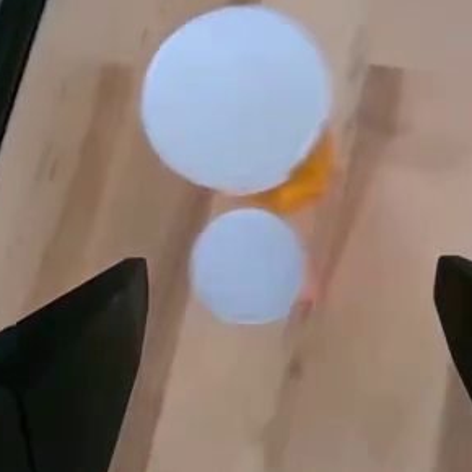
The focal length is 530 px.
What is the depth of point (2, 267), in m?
0.203
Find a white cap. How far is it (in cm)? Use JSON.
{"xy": [235, 104], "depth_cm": 11.5}
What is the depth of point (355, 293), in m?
0.170
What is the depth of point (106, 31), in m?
0.212
